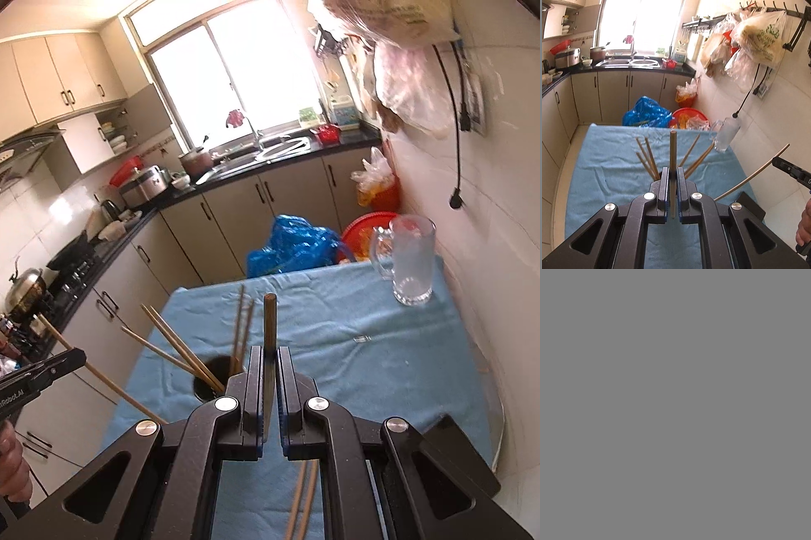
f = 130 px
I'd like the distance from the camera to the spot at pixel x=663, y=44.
about 1.517 metres
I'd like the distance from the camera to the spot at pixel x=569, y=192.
about 0.268 metres
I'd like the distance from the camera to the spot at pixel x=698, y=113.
about 1.030 metres
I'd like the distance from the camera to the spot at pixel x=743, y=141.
about 0.701 metres
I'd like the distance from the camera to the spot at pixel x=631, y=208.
about 0.064 metres
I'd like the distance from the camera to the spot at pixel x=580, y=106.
about 1.242 metres
